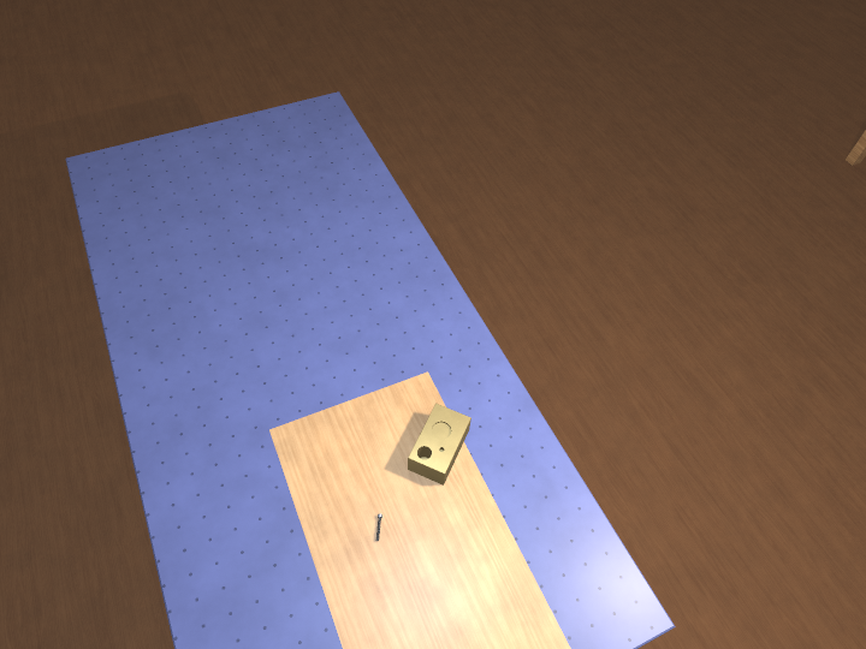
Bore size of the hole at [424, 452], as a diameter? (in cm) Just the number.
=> 2
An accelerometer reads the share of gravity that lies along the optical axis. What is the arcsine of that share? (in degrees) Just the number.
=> 54
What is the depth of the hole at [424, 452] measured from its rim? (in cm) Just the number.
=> 3
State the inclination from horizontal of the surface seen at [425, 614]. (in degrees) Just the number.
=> 0
